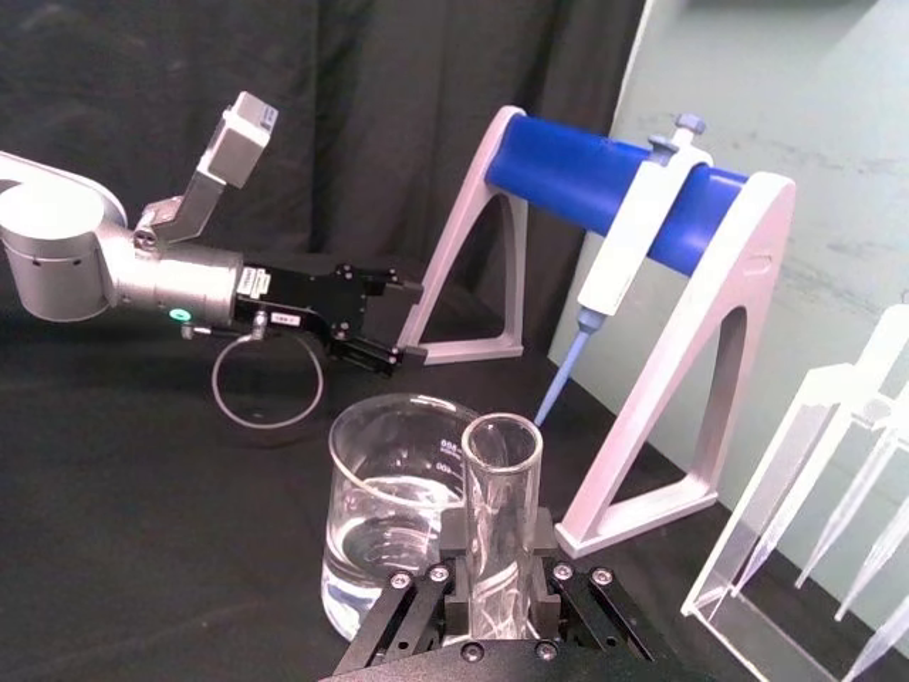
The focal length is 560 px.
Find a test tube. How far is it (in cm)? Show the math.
Position in the image: (503, 444)
Edges: (467, 526), (534, 526)
Apparent size = 534 − 467 = 67 px
Physical size ≈ 1.6 cm
Depth = focal length × physical size / apparent size = 560 × 1.6 / 67 = 13.4 cm
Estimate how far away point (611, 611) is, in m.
0.127
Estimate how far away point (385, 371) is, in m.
0.432
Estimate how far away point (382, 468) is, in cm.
33.7
